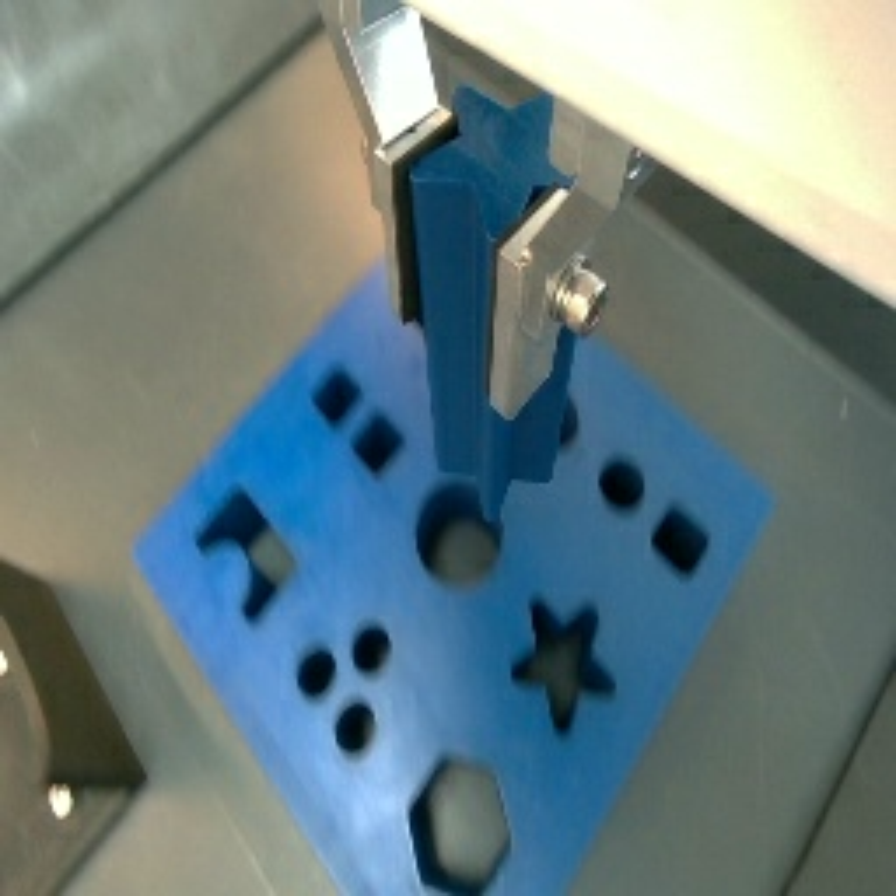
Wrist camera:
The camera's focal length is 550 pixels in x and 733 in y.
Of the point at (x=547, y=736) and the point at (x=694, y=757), the point at (x=694, y=757) is lower.
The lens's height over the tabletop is 0.305 m.
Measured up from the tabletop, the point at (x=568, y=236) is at 0.221 m.
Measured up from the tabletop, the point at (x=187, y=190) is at 0.000 m.
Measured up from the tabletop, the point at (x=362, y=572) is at 0.049 m.
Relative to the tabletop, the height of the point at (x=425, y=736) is 0.050 m.
